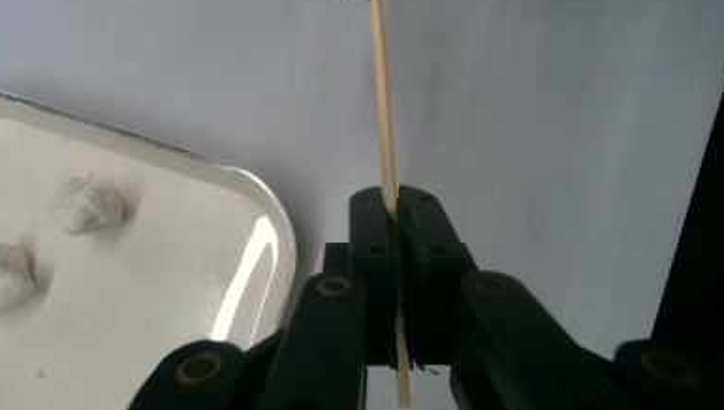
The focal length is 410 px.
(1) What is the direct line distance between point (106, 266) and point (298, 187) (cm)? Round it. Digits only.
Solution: 8
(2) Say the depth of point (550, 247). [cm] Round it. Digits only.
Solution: 15
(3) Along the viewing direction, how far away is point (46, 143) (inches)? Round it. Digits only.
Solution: 6
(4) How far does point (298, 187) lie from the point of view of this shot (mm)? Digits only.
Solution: 151
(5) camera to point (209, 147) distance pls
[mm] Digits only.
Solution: 151
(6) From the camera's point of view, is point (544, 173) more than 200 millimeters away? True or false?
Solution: False.
